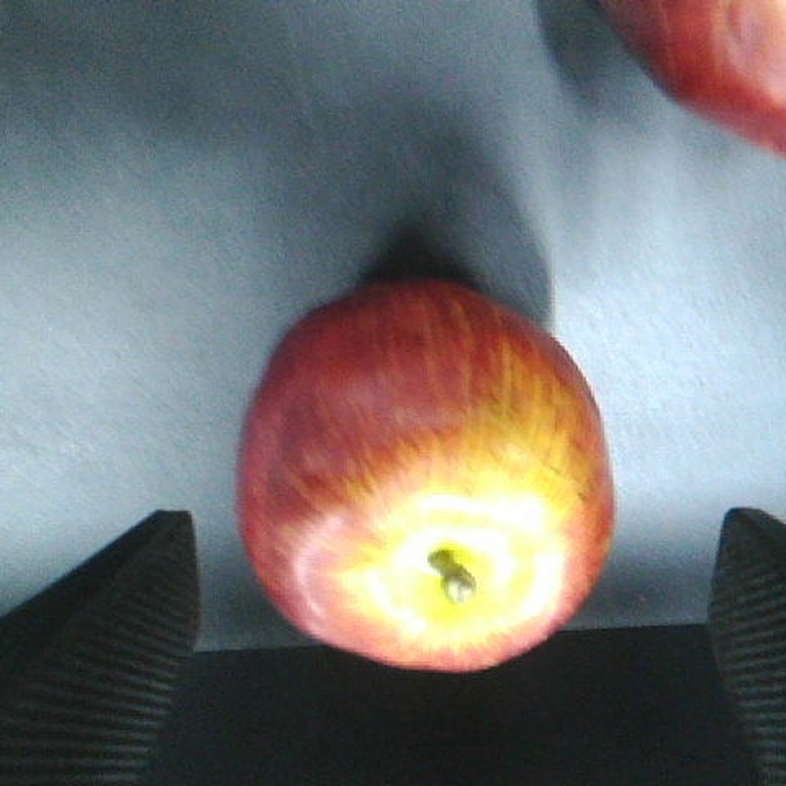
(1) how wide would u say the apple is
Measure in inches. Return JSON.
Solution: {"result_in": 2.7}
